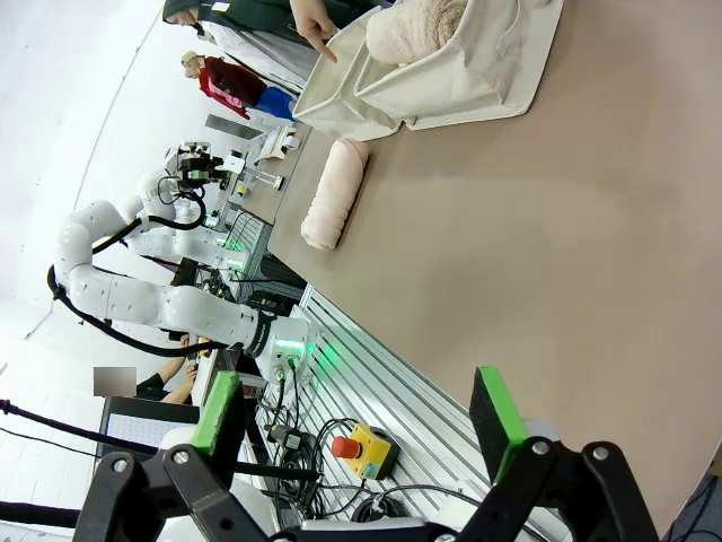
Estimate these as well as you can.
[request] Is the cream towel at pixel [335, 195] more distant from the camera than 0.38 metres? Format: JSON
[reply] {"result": true}
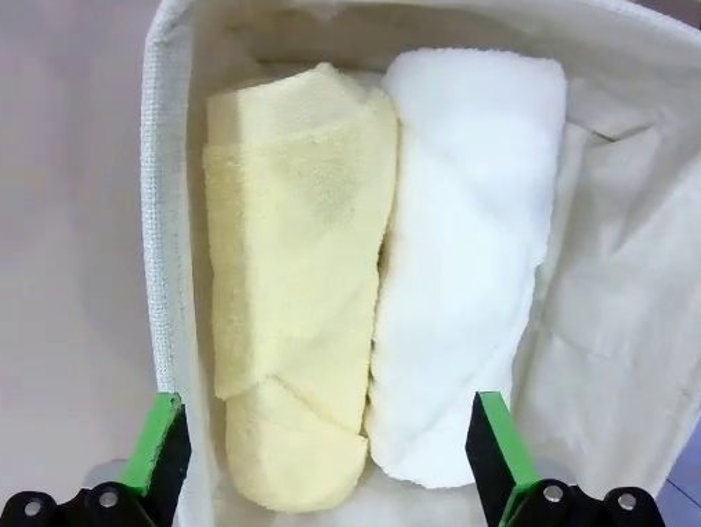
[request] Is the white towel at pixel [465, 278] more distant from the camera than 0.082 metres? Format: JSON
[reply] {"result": true}
